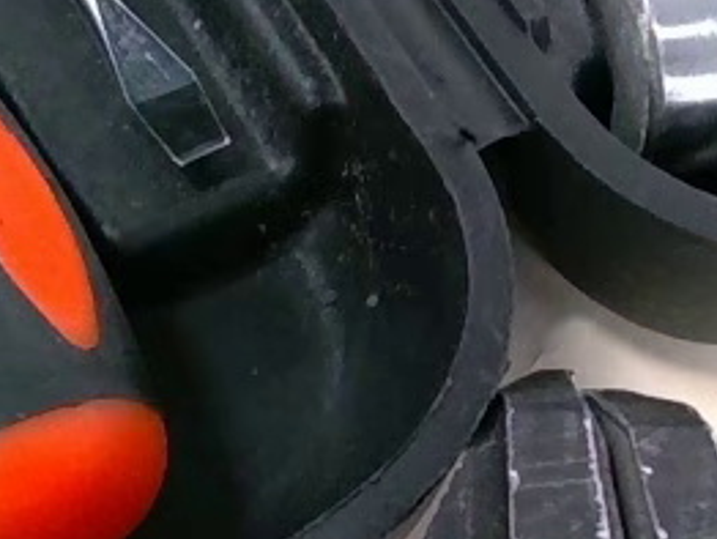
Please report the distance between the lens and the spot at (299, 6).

It's roughly 12.9 cm from the lens.

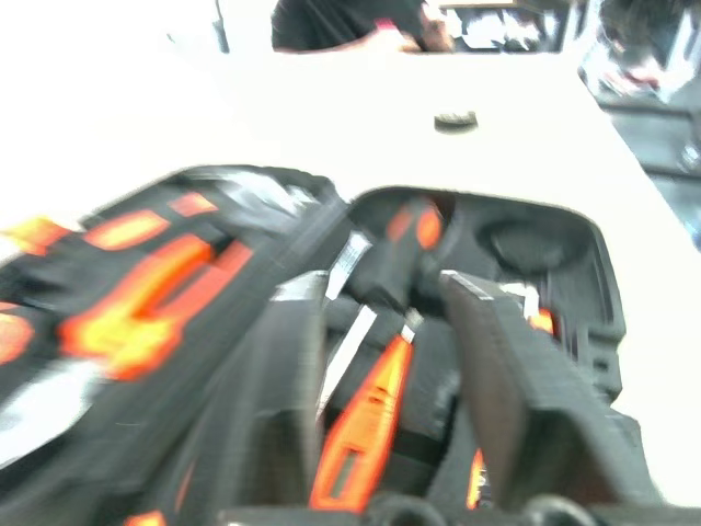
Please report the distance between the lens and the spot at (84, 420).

It's roughly 14.1 cm from the lens.

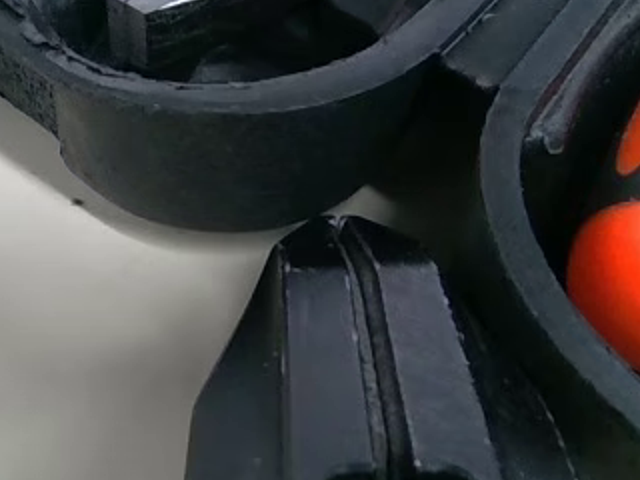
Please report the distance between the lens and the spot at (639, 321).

It's roughly 8.1 cm from the lens.

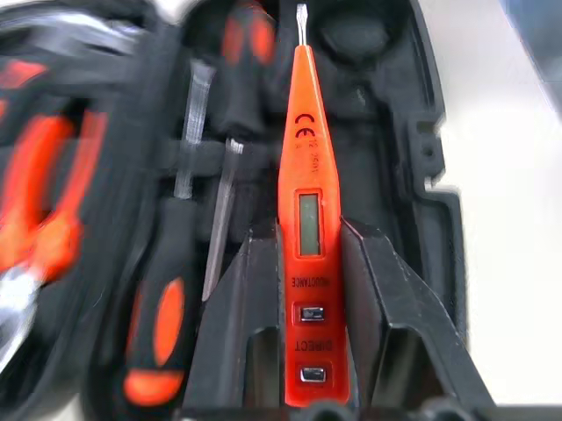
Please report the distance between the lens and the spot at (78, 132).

It's roughly 18.4 cm from the lens.

